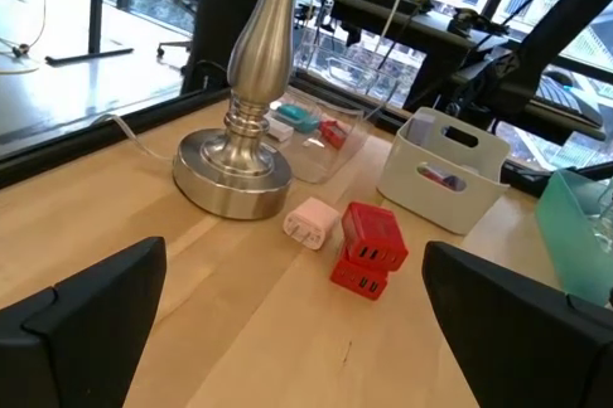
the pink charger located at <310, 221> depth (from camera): 39.4 cm
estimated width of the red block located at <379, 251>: 4.7 cm
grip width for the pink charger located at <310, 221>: 4.1 cm
